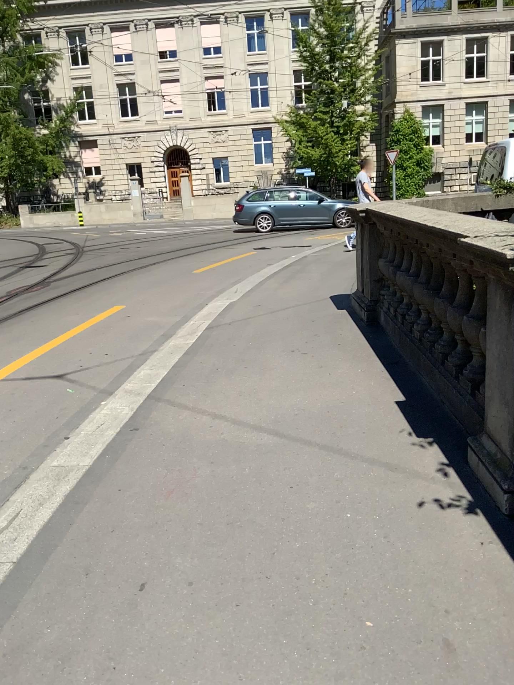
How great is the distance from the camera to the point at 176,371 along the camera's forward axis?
4.34 meters

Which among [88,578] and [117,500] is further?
[117,500]

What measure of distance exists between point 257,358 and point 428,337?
4.48 feet

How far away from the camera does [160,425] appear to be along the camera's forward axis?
3449 millimetres

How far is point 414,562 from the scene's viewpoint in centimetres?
205

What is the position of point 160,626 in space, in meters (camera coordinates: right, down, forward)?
(-0.32, 0.94, 1.87)

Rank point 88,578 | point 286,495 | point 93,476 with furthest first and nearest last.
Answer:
1. point 93,476
2. point 286,495
3. point 88,578

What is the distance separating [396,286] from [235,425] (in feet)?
6.32

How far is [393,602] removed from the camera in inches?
73.8

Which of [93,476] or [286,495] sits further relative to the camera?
[93,476]

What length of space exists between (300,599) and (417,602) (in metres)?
0.39

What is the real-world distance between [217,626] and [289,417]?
5.45 feet

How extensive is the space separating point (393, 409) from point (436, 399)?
0.25 metres

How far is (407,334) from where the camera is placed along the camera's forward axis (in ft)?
13.9

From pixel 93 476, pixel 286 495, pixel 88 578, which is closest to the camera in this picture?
pixel 88 578

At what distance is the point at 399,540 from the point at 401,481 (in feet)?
1.43

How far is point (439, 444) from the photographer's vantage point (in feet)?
9.69

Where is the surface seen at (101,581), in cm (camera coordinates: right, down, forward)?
(-58, 89, 211)

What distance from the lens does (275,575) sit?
2053 millimetres

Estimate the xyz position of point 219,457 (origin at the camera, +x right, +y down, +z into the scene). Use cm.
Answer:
(-20, 61, 298)

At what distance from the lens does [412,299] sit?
4.15 metres

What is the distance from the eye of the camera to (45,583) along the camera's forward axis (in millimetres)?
2131
